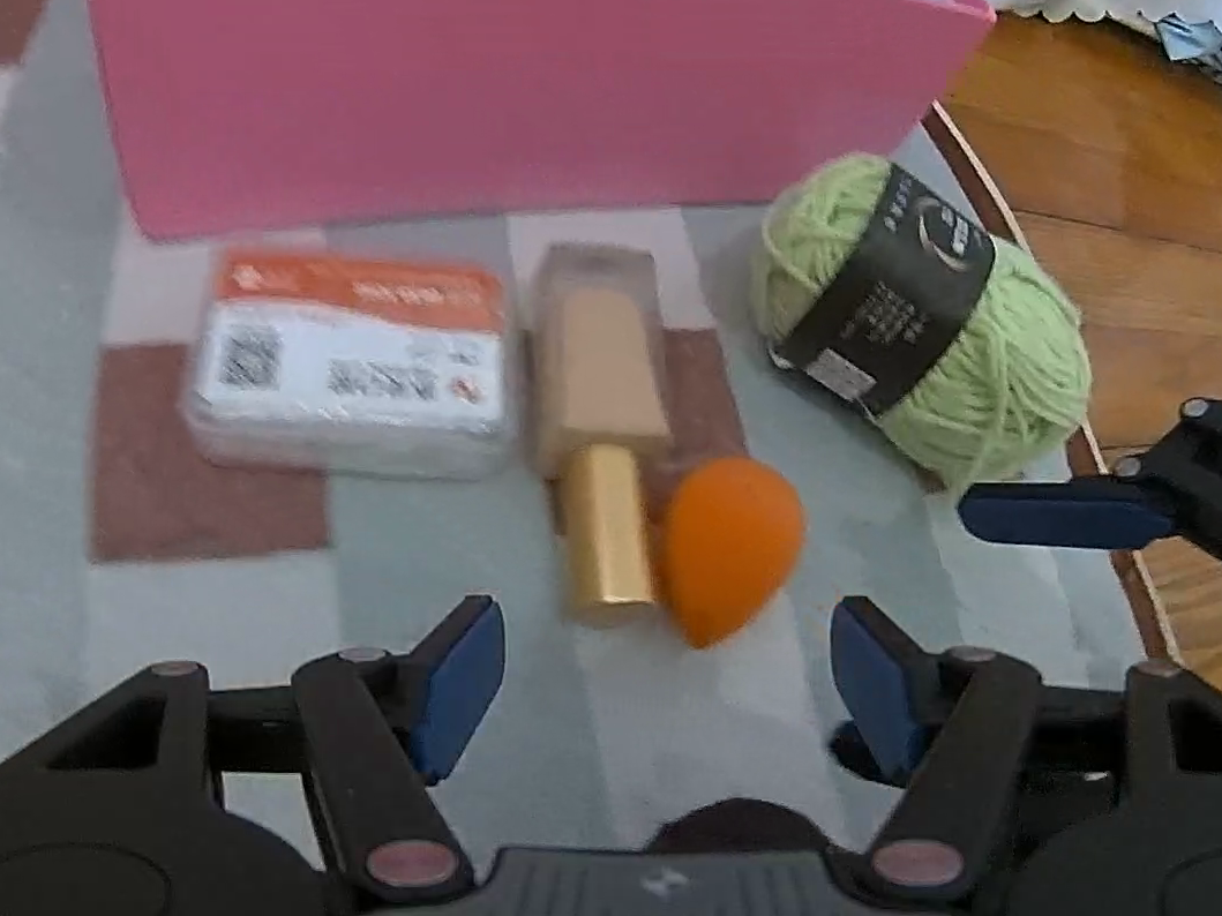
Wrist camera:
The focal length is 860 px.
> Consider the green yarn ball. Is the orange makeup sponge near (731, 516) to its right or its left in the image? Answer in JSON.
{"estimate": "left"}
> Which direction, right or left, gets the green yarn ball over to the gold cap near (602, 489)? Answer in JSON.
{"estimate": "left"}
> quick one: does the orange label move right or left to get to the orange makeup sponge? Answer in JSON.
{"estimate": "right"}
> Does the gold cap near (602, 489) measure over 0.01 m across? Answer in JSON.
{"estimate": true}
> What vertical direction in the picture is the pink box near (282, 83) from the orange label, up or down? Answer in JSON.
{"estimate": "up"}
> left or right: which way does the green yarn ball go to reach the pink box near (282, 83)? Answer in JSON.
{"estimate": "left"}
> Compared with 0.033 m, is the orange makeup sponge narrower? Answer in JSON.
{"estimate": false}
